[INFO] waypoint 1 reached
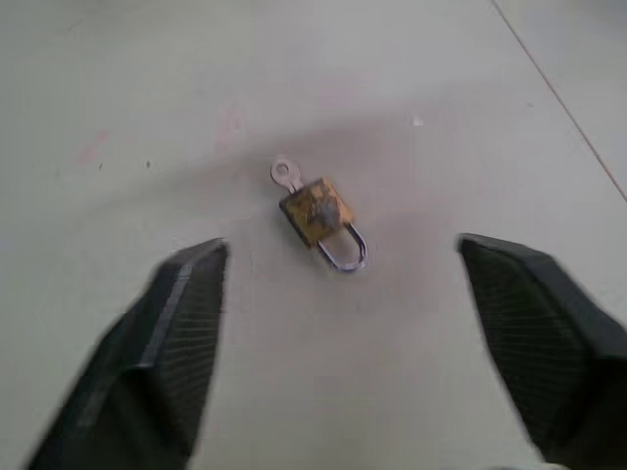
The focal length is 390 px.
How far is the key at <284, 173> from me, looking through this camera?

16.8 cm

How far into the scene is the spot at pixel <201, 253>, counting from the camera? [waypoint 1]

8.4 cm

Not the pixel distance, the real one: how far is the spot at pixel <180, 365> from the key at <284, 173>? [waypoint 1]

11.4 cm

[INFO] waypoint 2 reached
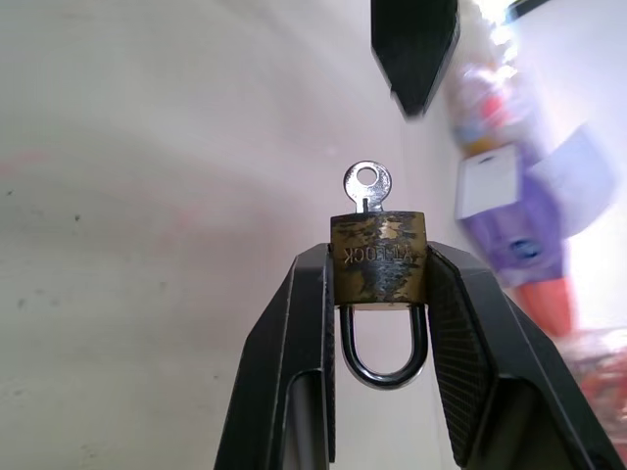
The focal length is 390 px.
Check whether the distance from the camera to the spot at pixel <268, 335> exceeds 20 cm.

No

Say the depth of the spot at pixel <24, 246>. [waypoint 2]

9.5 cm

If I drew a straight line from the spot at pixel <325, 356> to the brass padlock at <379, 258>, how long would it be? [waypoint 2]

3.3 cm

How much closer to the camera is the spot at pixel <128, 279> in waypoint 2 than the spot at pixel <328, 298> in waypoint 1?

3.1 cm

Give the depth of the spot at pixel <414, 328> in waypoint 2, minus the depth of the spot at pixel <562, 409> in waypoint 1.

2.1 cm

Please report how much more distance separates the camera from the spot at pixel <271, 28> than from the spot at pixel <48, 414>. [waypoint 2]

11.0 cm

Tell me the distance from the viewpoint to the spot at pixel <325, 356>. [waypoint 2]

6.3 cm

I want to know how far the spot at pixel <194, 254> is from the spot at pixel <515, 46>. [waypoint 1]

22.2 cm

